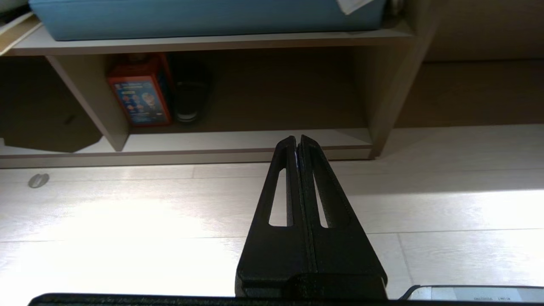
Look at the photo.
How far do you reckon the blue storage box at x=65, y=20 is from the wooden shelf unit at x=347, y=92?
Around 819 mm
